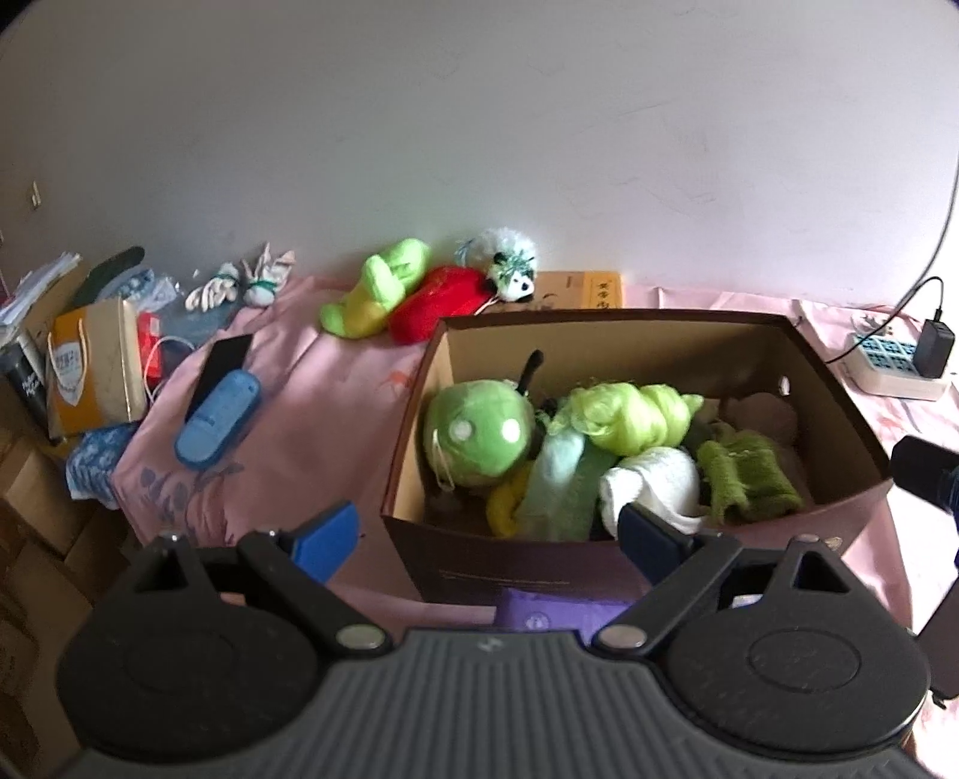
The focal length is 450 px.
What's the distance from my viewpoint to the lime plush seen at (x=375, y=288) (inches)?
From the viewpoint of this photo, the lime plush seen at (x=375, y=288) is 21.3 in away.
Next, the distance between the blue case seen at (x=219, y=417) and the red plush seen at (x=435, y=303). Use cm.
distance from the blue case seen at (x=219, y=417) to the red plush seen at (x=435, y=303) is roughly 30.3 cm
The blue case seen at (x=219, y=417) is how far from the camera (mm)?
In this image, the depth of the blue case seen at (x=219, y=417) is roughly 456 mm.
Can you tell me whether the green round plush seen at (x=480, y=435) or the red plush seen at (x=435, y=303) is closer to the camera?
Of the green round plush seen at (x=480, y=435) and the red plush seen at (x=435, y=303), the camera is closer to the green round plush.
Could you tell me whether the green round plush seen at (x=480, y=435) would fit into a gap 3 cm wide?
nope
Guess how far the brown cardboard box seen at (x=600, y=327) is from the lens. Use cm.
The camera is separated from the brown cardboard box seen at (x=600, y=327) by 37.6 cm.
